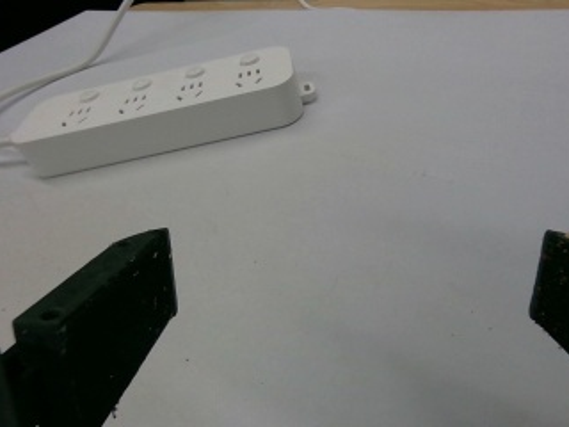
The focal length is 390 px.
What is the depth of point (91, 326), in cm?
6.4
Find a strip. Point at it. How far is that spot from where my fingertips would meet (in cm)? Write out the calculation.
Where the fingertips would meet: at (346, 235), depth ≈ 11.2 cm
Strip: at (160, 107), depth ≈ 25.8 cm
Ahead = object depth - fingertip depth = 25.8 - 11.2 = 14.6 cm
Right of the fingertips ≈ -11.2 cm
Down from the fingertips ≈ -7.7 cm
Total distance = sqrt(ahead^2 + right^2 + down^2) = sqrt(14.6^2 + (-11.2)^2 + (-7.7)^2) = 19.9 cm
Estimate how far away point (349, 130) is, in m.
0.251
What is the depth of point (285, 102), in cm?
26.0
